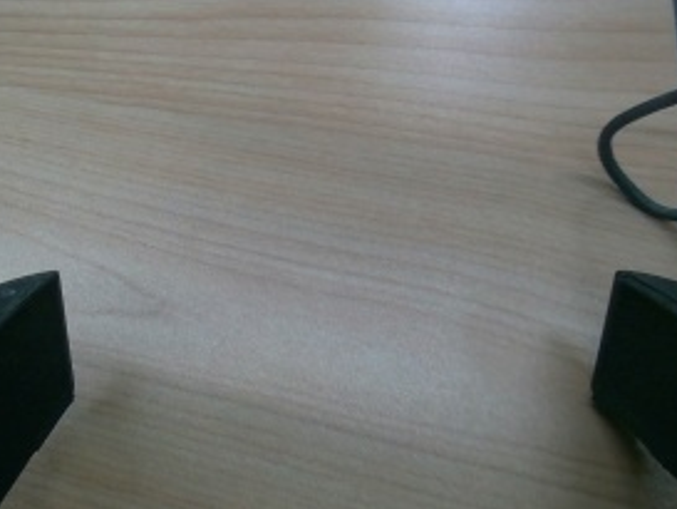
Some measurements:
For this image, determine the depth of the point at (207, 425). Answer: 9.4 centimeters
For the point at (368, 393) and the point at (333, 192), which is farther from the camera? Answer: The point at (333, 192)
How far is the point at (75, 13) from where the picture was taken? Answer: 14.5 centimeters
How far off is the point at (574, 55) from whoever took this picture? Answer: 14.1 centimeters
